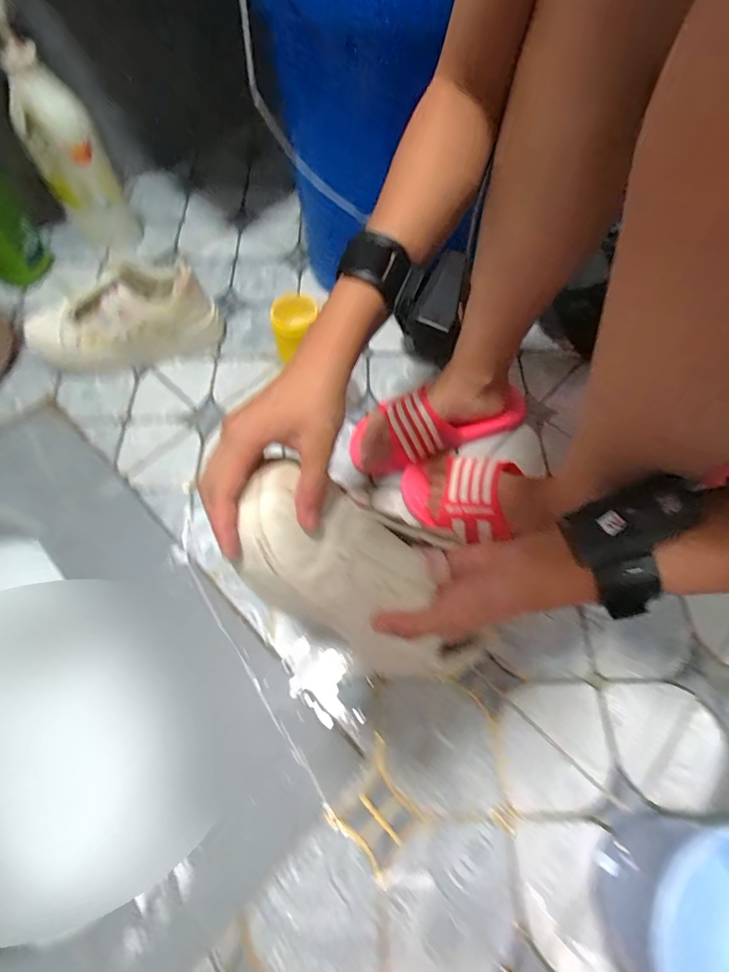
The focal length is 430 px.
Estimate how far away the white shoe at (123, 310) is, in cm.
56.9
